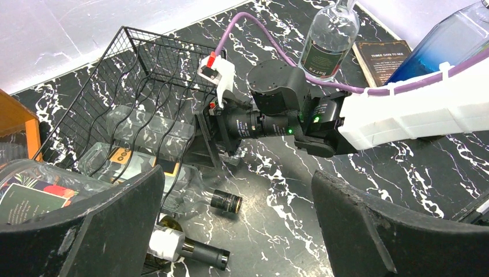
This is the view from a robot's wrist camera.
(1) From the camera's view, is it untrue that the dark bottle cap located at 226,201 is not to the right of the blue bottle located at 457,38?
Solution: No
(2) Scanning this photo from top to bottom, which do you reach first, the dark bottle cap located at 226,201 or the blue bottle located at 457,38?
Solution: The blue bottle
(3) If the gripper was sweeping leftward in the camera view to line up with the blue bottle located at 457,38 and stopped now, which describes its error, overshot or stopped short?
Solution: Overshot
